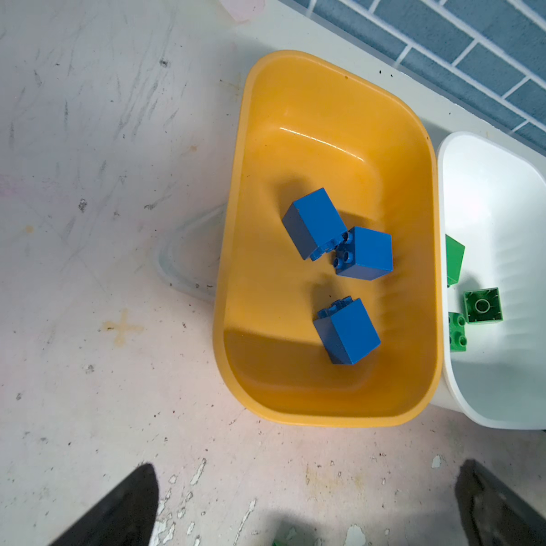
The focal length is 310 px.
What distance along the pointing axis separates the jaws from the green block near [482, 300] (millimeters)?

217

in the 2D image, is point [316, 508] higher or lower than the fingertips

Lower.

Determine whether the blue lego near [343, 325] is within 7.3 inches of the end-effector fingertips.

Yep.

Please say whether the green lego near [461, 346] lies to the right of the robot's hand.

Yep.

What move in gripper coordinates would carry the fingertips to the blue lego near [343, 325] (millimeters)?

31 to the right; 35 down; 138 forward

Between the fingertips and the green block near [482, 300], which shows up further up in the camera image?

The green block near [482, 300].

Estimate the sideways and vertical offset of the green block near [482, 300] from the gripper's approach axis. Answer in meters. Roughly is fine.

0.19 to the right; 0.06 down

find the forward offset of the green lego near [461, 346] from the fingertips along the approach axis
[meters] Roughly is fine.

0.15

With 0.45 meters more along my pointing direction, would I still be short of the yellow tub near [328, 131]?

Nope.

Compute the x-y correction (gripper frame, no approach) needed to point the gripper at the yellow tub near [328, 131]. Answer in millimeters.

24 to the right; 88 up

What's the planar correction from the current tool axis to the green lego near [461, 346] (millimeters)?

135 to the right; 65 down

